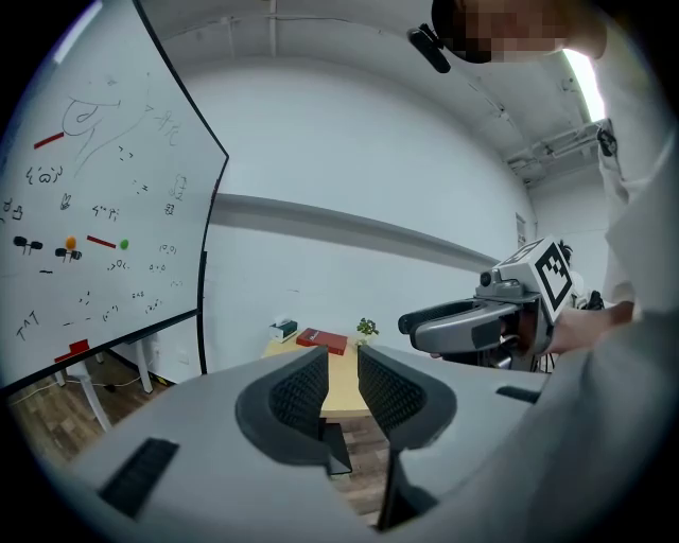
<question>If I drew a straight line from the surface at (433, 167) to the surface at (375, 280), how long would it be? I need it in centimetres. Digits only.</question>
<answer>99.1</answer>
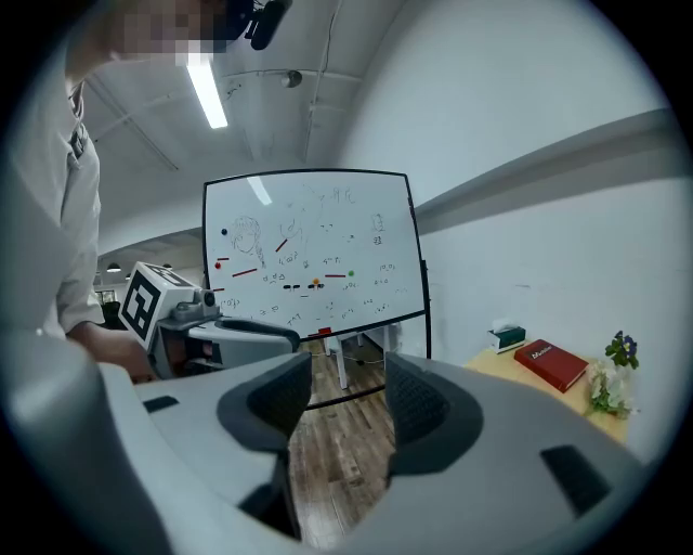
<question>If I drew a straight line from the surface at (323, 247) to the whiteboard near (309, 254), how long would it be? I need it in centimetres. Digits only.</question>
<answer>7.7</answer>
